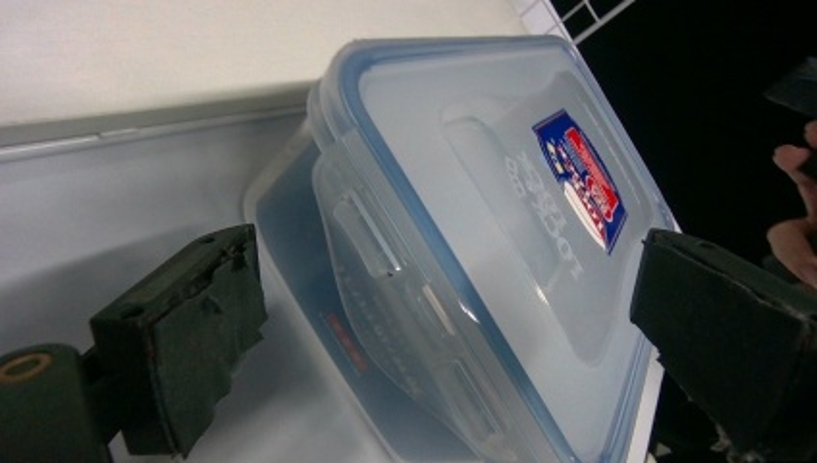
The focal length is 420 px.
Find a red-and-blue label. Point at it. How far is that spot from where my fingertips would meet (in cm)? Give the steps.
Where the fingertips would meet: pixel (446, 255), depth ≈ 11.2 cm
Red-and-blue label: pixel (571, 155), depth ≈ 15.9 cm
Forward = object depth − fingertip depth = 15.9 − 11.2 = 4.7 cm
Right of the fingertips ≈ 5.2 cm
Down from the fingertips ≈ -3.5 cm
Straight-line distance = √(forward² + right² + down²) = √(4.7² + 5.2² + (-3.5)²) = 7.8 cm
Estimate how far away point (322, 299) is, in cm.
12.3
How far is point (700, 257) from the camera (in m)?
0.075
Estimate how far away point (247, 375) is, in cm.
11.7
